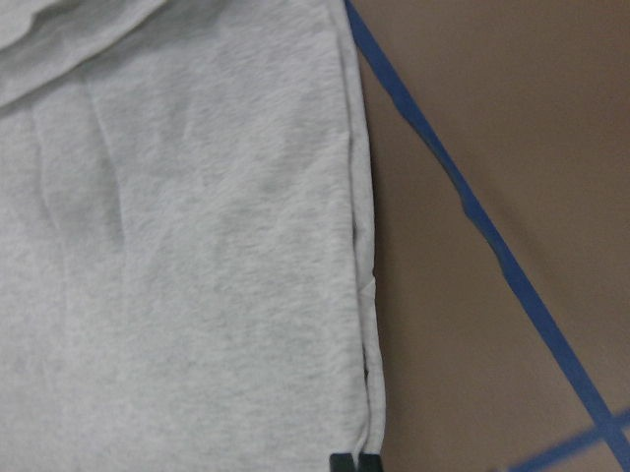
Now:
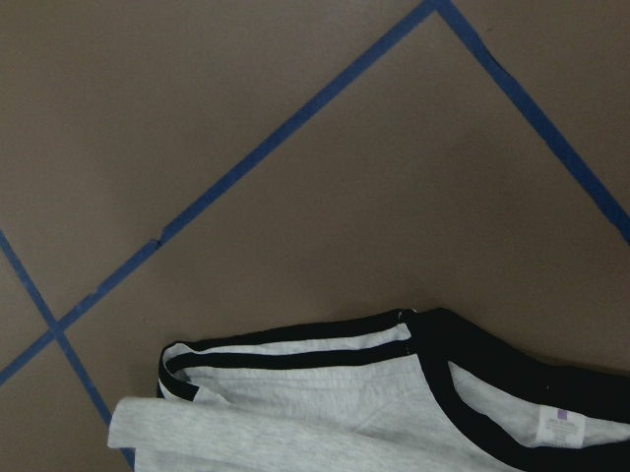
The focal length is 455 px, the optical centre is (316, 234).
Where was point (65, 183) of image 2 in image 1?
out of view
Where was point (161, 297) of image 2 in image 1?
out of view
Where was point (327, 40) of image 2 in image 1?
out of view
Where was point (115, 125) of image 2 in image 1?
out of view
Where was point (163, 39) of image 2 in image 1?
out of view
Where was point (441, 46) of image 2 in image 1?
out of view
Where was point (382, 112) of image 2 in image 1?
out of view
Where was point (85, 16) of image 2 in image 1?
out of view
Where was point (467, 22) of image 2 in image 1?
out of view
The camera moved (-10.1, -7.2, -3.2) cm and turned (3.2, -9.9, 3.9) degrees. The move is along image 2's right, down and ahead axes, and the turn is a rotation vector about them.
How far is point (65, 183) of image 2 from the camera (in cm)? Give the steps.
In image 1: out of view, so can't triangulate
Estimated depth ≈ 37.8 cm
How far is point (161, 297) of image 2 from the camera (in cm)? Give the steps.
In image 1: out of view, so can't triangulate
Estimated depth ≈ 35.3 cm
